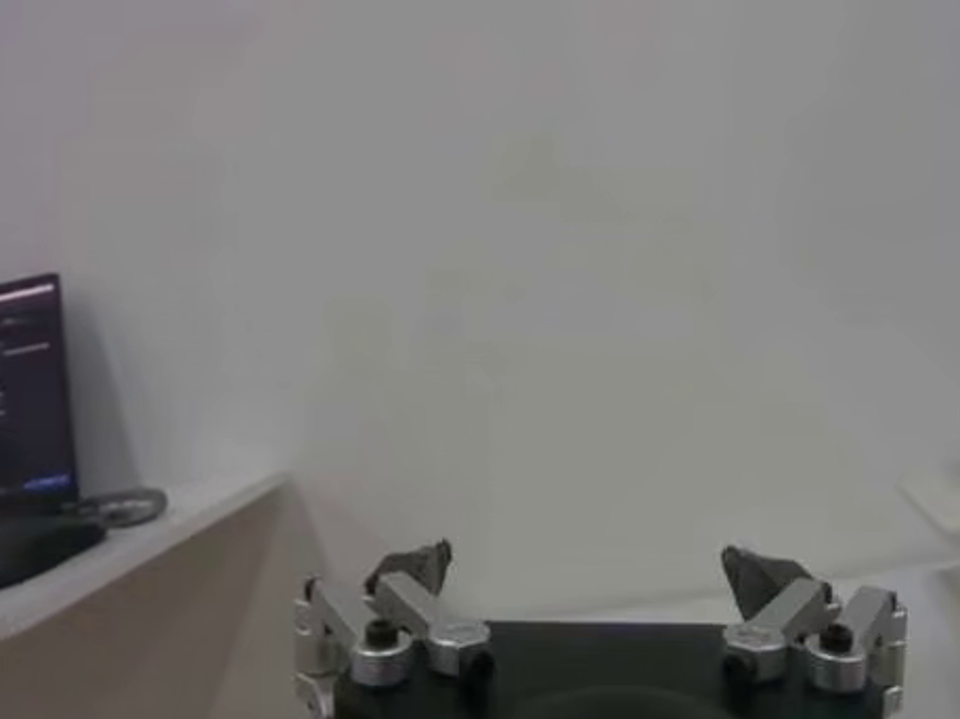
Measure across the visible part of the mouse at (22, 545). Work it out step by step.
Actual span: about 4.5 cm
Edge pixels: (16, 520), (30, 577)
Apparent span = sqrt((30 - 16)^2 + (577 - 520)^2) = 59 px
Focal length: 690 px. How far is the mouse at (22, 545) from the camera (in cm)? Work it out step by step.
Distance from the camera = focal length * actual span / apparent span = 690 * 4.5 / 59 = 52.6 cm
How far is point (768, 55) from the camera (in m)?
0.647
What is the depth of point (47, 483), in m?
0.739
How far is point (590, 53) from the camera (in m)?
0.668
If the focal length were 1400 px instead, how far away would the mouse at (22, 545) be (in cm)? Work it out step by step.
Distance from the camera = focal length * actual span / apparent span = 1400 * 4.5 / 59 = 106.8 cm
